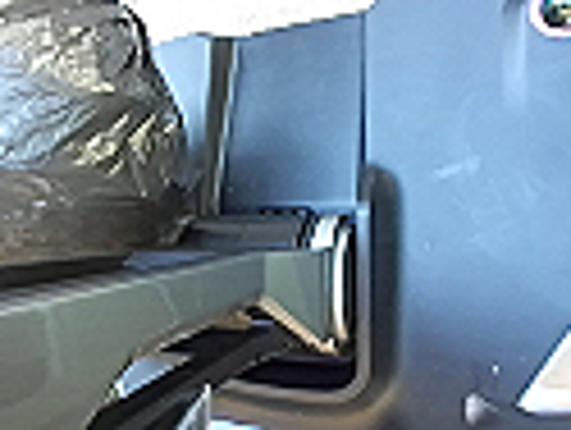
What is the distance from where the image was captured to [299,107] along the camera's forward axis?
485 mm

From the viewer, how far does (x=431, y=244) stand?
383 mm

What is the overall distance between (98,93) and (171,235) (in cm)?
13.7

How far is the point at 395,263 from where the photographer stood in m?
0.39

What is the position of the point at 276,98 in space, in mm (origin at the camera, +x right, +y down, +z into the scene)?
(-11, -142, 502)

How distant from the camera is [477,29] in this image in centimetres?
39.1

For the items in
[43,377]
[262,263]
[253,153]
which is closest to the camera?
[43,377]

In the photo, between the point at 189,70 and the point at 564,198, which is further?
the point at 189,70

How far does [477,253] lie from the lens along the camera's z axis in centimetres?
37.3

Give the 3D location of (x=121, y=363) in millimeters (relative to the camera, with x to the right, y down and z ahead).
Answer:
(-64, 58, 161)

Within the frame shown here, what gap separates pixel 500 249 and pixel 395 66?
20.4 centimetres

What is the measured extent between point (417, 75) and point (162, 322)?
0.35m

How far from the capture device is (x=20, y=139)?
251mm

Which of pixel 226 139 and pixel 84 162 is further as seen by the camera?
pixel 226 139

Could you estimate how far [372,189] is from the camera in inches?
14.79

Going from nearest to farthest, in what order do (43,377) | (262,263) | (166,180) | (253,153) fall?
1. (43,377)
2. (262,263)
3. (166,180)
4. (253,153)

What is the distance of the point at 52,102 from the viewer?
0.846 feet

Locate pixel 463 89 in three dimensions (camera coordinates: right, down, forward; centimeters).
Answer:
(16.7, -11.8, 38.7)

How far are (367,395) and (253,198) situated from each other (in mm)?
237

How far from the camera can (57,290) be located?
15.0cm

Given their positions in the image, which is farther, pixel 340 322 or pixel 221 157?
pixel 221 157

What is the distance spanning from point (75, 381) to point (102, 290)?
0.03m

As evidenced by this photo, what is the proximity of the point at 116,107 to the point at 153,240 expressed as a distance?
0.368 ft
